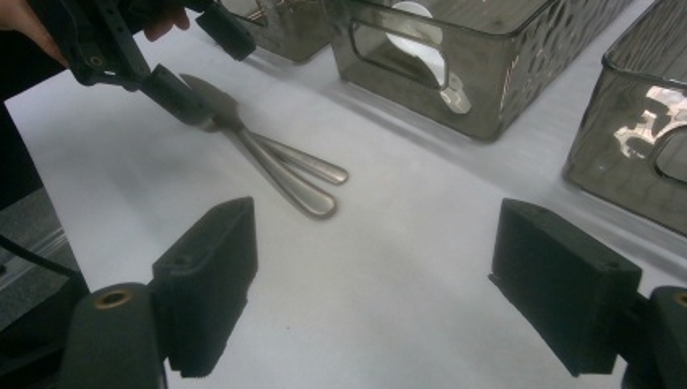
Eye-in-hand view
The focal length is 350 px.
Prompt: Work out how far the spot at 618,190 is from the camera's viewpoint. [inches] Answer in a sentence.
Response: From the viewpoint of this photo, the spot at 618,190 is 7.0 in away.

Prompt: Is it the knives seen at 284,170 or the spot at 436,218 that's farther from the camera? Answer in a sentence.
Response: Comparing the spot at 436,218 and the knives seen at 284,170, the more distant object is the knives seen at 284,170.

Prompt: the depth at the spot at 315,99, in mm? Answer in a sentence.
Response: Along the camera's viewing axis, the spot at 315,99 is 299 mm out.

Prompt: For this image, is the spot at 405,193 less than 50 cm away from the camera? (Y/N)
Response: Y

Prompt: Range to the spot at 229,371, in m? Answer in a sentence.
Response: The range from the camera to the spot at 229,371 is 0.177 m.

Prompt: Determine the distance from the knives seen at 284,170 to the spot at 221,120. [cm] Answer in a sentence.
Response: A string stretched from the knives seen at 284,170 to the spot at 221,120 would measure 8.9 cm.

